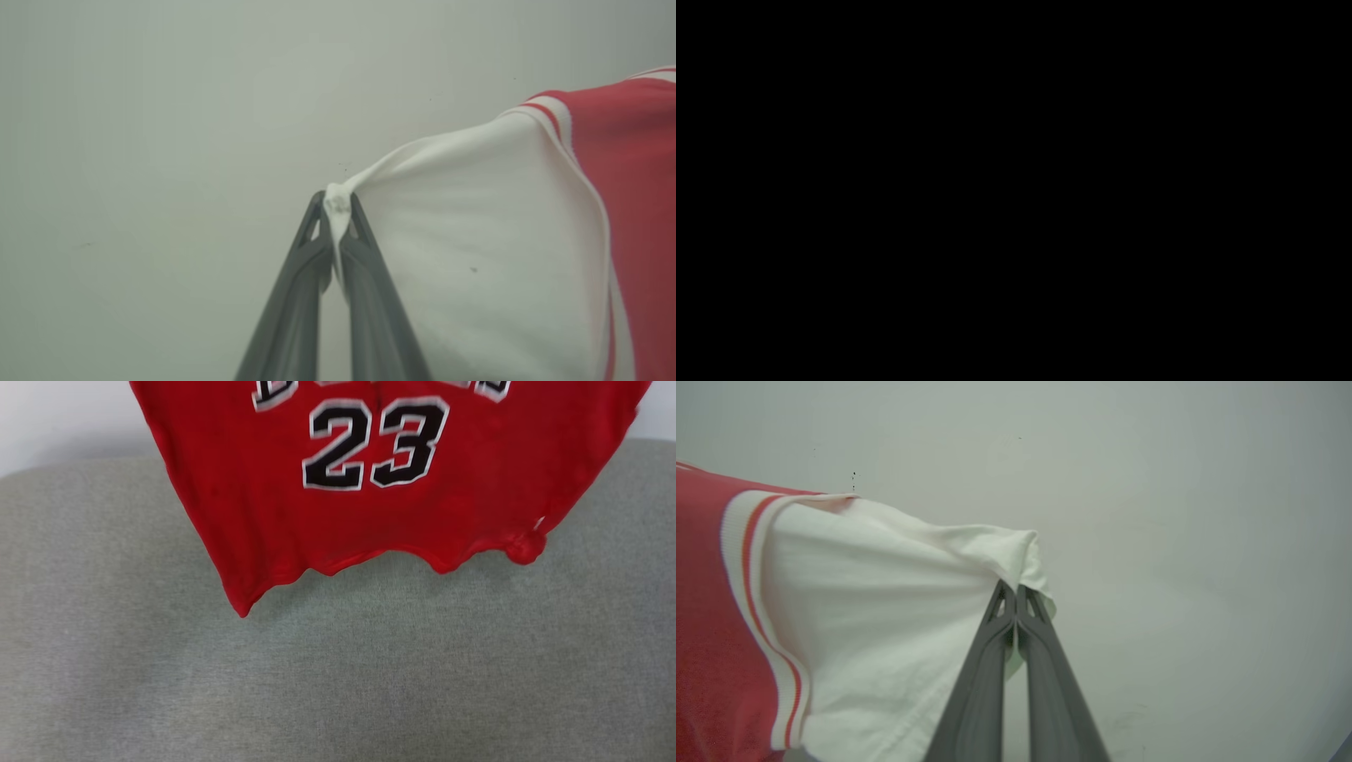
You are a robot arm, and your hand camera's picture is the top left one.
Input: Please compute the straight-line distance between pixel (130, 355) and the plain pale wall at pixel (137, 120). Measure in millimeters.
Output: 369 mm
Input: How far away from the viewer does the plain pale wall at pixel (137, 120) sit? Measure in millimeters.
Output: 486 mm
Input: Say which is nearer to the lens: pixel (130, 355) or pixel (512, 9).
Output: Pixel (130, 355)
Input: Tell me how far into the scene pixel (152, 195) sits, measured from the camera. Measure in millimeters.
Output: 488 mm
